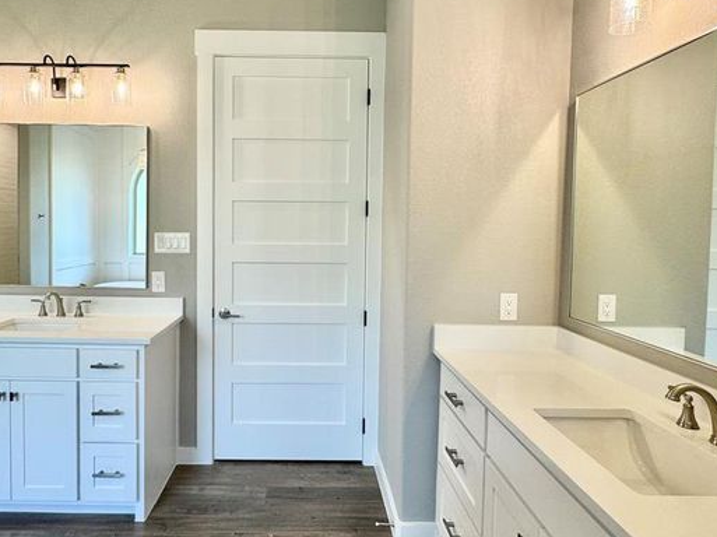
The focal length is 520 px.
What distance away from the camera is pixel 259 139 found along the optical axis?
2834mm

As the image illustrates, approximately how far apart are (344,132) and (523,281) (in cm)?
126

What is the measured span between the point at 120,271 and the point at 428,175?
5.83ft

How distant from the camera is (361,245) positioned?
294 cm

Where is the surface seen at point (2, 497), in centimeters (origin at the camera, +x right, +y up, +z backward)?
(-163, -104, -230)

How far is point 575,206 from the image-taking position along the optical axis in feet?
7.24

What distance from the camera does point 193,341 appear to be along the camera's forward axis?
2897 mm

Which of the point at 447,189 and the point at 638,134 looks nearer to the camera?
the point at 638,134

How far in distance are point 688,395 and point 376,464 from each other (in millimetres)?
1823

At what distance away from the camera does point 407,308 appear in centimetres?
224

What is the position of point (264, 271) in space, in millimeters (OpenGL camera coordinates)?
(-537, -15, -2920)

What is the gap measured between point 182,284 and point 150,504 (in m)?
1.11

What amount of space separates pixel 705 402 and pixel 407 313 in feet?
3.48

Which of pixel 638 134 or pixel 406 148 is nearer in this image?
pixel 638 134

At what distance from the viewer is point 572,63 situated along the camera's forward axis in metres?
2.21

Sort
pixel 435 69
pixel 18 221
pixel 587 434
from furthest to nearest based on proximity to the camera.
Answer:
pixel 18 221, pixel 435 69, pixel 587 434

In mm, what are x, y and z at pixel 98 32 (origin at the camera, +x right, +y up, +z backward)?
(-1432, 1298, -2692)

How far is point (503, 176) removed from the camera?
2.24 metres

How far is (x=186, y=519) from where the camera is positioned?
242 centimetres

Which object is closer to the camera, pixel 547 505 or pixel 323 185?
pixel 547 505

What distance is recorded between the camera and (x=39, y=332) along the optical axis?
2.46 meters

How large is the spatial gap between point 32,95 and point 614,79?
2.76 meters

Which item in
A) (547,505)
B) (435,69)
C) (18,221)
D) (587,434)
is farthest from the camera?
(18,221)
